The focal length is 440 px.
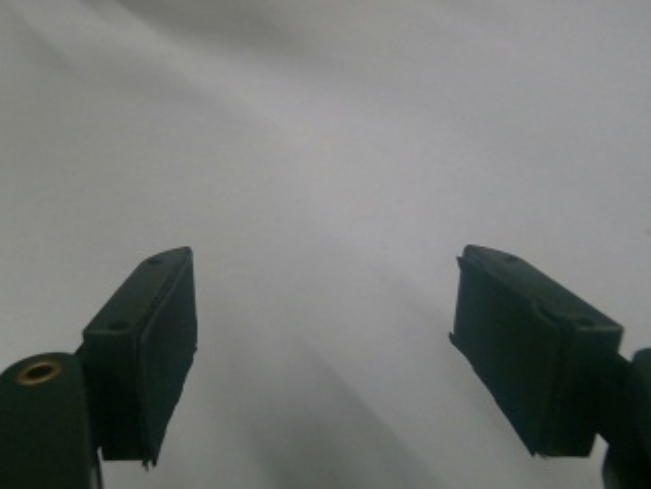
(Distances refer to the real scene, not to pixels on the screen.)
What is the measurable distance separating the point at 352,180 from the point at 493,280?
108mm

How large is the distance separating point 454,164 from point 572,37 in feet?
0.515

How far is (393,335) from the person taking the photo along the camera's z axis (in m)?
0.147

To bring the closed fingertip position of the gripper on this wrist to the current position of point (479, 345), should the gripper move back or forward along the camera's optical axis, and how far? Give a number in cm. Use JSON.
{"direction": "back", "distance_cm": 1.8}

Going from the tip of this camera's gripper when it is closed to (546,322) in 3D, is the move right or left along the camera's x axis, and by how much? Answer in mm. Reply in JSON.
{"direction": "right", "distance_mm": 36}

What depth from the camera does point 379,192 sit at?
186mm

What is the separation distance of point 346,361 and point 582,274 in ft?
0.316

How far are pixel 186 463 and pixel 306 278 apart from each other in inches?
2.73

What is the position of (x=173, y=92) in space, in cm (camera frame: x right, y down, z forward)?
(-7.6, -7.6, 21.6)

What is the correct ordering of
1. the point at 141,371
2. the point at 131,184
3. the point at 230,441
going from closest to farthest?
the point at 141,371
the point at 230,441
the point at 131,184

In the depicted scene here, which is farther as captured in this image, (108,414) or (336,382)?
(336,382)

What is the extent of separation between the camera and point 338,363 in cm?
13.8

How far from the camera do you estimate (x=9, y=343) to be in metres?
0.130

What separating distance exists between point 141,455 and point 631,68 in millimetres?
315

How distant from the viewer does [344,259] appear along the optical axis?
163mm

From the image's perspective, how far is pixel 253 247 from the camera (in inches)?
6.39

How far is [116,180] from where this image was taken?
176 millimetres

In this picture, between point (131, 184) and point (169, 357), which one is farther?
point (131, 184)

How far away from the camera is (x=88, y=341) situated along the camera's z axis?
6.3 centimetres

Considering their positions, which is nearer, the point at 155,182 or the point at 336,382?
the point at 336,382

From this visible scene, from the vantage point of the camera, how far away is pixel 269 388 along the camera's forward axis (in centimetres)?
13.1

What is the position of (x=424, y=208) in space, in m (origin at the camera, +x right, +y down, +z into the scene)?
(0.039, -0.014, 0.183)

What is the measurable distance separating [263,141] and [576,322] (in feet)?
0.512

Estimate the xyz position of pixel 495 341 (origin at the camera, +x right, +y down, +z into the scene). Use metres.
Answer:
(0.033, 0.019, 0.088)

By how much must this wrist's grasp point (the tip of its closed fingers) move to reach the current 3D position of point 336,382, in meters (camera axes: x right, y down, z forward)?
(0.004, 0.035, 0.022)

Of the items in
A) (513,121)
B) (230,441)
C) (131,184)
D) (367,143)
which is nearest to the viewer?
(230,441)

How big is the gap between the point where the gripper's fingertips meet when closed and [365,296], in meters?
0.046
